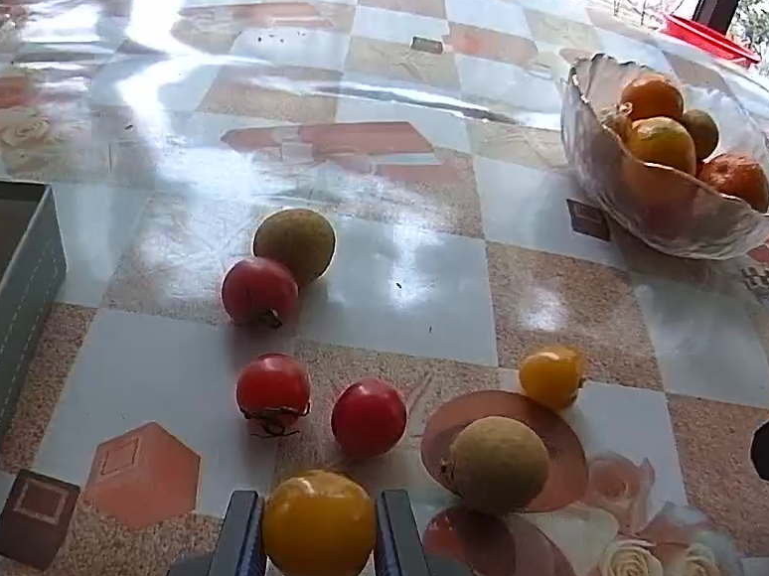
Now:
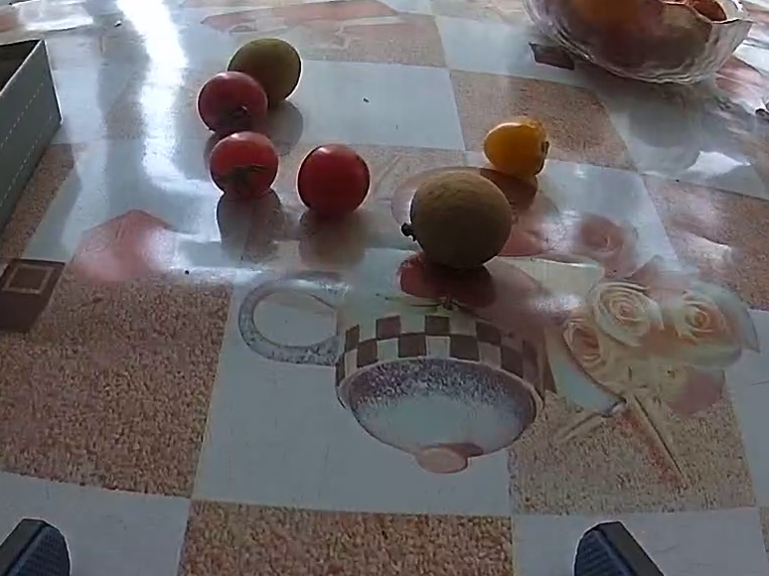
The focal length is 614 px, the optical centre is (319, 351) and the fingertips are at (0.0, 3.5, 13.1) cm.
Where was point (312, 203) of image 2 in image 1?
[344, 446]
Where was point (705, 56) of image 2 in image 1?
[742, 234]
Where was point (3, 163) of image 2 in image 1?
[13, 342]
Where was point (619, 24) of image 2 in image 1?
[667, 205]
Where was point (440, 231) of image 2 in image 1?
[472, 493]
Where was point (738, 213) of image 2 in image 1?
[751, 433]
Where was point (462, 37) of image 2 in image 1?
[499, 188]
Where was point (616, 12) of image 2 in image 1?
[667, 195]
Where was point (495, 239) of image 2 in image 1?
[523, 499]
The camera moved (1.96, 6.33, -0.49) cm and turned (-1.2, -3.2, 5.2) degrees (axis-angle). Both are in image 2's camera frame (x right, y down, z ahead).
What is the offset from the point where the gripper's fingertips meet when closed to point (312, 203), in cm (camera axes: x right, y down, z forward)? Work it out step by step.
Match in image 1: (344, 446)
Lens distortion: small
With the camera's turn undone = (344, 446) rotated by (1.2, 3.2, -5.2) degrees = (386, 429)
Parallax in y = 429 − 203 = 226 px
Pixels from centre = 429 − 351 = 78 px
Depth = (focal length × move down − pixels from centre × move ahead) / parallax = (614 × 6.33 − 78 × (-0.49)) / 226 = (3886.62 − (-38.22)) / 226 = 3924.84 / 226 = 17.4 cm
Right of the camera = (x − centre x) × depth / focal length = (312 − 319) × 17.4 / 614 = -0.2 cm
Down from the camera = (y − centre y) × depth / focal length = (203 − 351) × 17.4 / 614 = -4.2 cm
From the fingertips = (right, down, depth) − fingertips = (-0.2, -4.2, 17.4) − (0.0, 3.5, 13.1) = (-0.2, -7.7, 4.3) cm
Would the fingertips close on that exact spot? no
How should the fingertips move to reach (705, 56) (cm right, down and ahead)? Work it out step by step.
Match in image 1: (742, 234)
Lens distortion: too large to triangulate
Depth ≈ 21.1 cm
Right of the camera ≈ 17.3 cm
Down from the camera ≈ -13.2 cm
From the fingertips = (right, down, depth) − fingertips = (17.3, -13.2, 21.1) − (0.0, 3.5, 13.1) = (17.3, -16.7, 8.0) cm
Would the fingertips close on that exact spot? no
